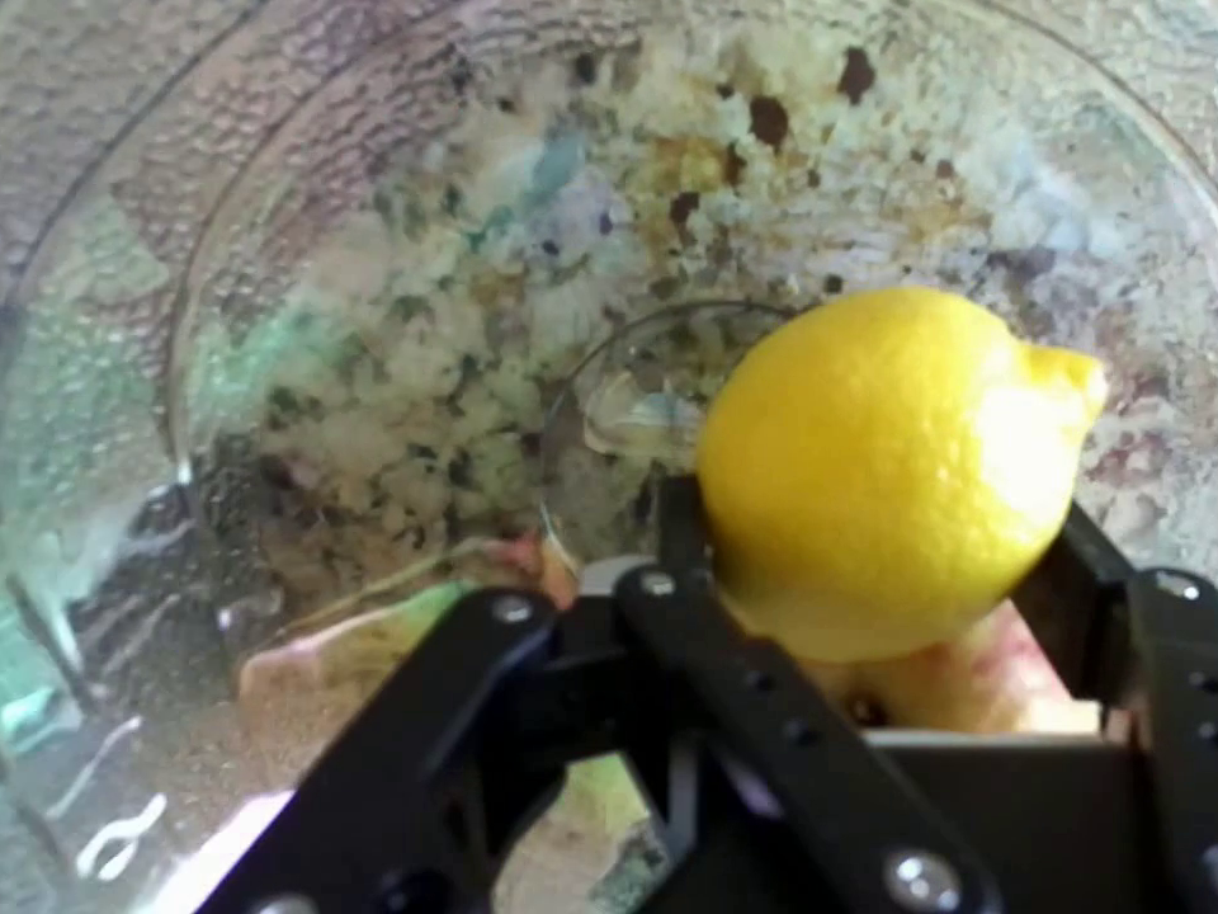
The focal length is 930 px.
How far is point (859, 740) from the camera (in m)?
0.087
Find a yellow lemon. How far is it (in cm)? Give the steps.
Position in the image: (890, 457)
Edges: (713, 401), (1043, 551)
Span in the image = √((1043 - 713)² + (551 - 401)²) = 362 px
Actual span ≈ 5.8 cm
Distance = focal length · actual span / span in the image = 930 · 5.8 / 362 = 14.9 cm
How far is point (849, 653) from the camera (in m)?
0.155
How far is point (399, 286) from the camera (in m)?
0.212
